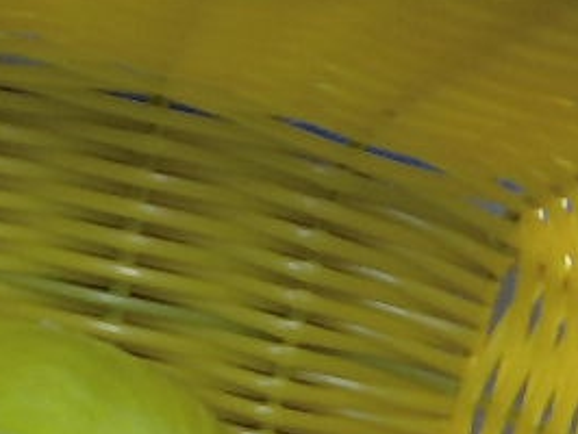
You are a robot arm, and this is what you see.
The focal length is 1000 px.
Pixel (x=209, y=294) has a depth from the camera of 0.17 m.
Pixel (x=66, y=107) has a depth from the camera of 0.16 m.
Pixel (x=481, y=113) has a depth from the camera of 0.16 m.
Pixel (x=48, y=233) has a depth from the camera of 0.17 m.
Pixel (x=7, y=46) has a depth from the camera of 0.16 m.
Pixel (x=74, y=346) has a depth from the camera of 0.16 m.
